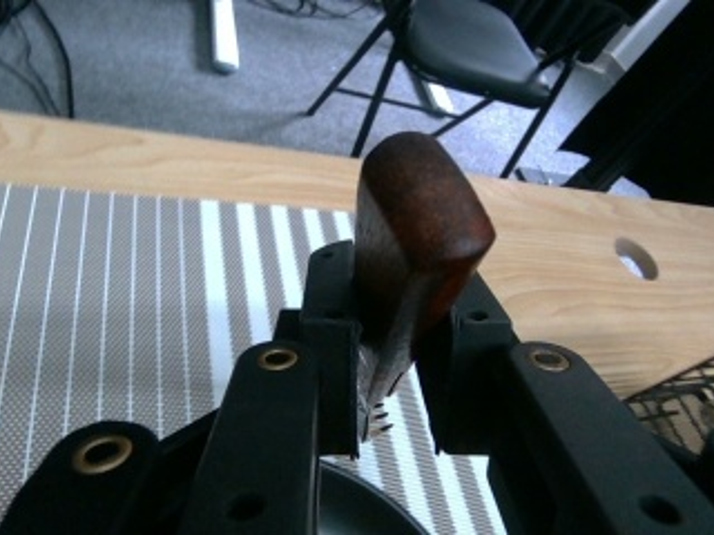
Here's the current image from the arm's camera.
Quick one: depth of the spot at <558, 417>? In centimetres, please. 6.1 cm from the camera.
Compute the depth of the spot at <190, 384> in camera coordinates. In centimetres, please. Estimated at 23.3 cm.
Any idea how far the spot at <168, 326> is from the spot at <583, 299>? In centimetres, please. About 31.7 cm, straight-line.
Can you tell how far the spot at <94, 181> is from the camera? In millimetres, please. 279 mm, roughly.
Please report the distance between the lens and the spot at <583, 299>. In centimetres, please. The spot at <583, 299> sits about 39.5 cm away.
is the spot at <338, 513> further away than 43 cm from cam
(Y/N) N
